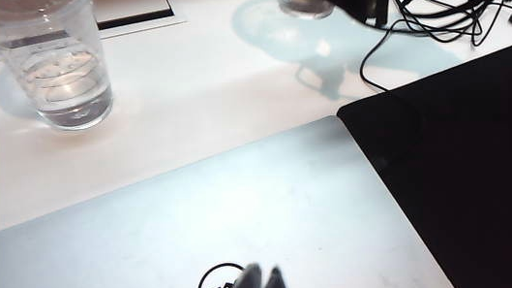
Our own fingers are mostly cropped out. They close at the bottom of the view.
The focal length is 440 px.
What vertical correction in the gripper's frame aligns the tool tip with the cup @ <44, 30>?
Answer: 0.028 meters down
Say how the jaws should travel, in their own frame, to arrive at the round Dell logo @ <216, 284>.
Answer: 0.061 meters to the left, 0.199 meters down, 0.161 meters forward
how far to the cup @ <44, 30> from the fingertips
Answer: 0.307 meters
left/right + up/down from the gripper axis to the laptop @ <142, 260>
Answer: 0.118 meters to the left, 0.187 meters down
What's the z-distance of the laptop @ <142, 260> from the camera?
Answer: 0.337 meters
